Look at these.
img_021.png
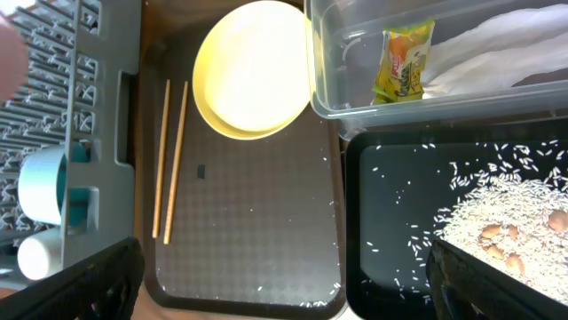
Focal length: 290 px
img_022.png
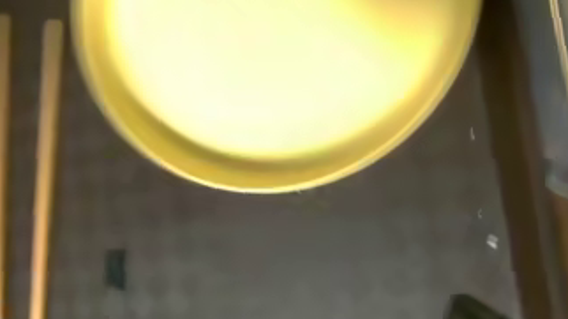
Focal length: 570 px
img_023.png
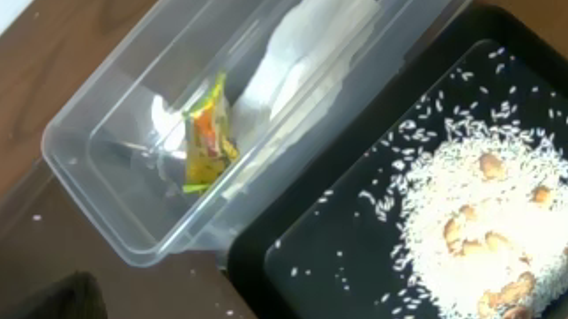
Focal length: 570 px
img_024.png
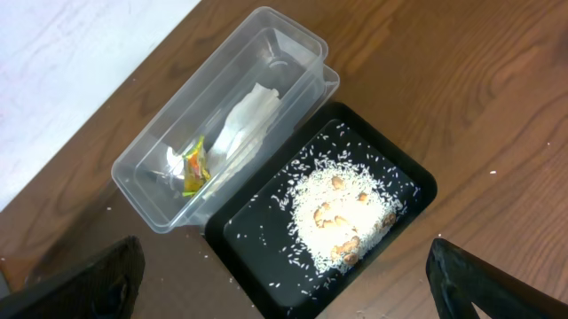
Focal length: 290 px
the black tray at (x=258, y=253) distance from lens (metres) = 0.412
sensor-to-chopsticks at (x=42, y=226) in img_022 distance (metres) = 0.295
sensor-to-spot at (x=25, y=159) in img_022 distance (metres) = 0.299
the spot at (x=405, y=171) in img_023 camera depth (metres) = 0.417
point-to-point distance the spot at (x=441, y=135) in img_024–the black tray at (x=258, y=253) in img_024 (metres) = 0.305
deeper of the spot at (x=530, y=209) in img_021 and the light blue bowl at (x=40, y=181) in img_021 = light blue bowl at (x=40, y=181) in img_021
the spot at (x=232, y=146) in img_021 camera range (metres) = 0.393
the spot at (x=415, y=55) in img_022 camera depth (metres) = 0.257
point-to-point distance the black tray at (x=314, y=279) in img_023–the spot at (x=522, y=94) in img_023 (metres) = 0.204
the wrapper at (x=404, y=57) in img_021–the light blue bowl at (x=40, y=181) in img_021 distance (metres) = 0.445
